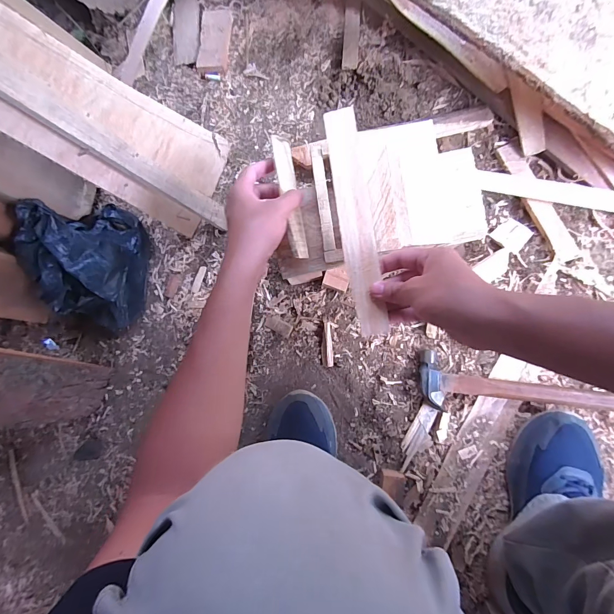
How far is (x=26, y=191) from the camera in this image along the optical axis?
520mm

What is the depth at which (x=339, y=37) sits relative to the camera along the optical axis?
57.4 cm

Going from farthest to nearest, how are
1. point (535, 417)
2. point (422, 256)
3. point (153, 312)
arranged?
point (153, 312)
point (535, 417)
point (422, 256)

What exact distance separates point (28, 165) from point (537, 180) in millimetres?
787

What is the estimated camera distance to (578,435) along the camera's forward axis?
459 mm

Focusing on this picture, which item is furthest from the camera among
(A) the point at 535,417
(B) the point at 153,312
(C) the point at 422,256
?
(B) the point at 153,312

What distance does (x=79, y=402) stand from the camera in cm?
58.6

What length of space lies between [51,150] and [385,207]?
1.372ft

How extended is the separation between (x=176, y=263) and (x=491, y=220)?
1.761 ft

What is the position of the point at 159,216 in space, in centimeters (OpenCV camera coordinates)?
(-23.9, -14.6, 54.0)

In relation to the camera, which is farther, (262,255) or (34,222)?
(34,222)

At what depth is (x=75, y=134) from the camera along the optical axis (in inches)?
15.86

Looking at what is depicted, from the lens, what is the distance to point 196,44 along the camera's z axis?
0.611 m

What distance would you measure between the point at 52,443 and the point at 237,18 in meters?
0.872

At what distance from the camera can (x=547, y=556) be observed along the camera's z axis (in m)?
0.366

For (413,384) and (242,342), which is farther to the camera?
(413,384)

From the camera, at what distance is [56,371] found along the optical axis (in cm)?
52.8

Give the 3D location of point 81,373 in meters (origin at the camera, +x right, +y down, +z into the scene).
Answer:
(-0.382, 0.114, 0.563)

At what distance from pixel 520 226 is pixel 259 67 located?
52.5cm

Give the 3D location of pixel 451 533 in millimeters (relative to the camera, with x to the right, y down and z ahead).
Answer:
(220, 345, 503)

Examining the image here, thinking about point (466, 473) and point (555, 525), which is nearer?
point (555, 525)

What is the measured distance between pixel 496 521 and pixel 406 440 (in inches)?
6.92

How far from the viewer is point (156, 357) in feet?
1.973
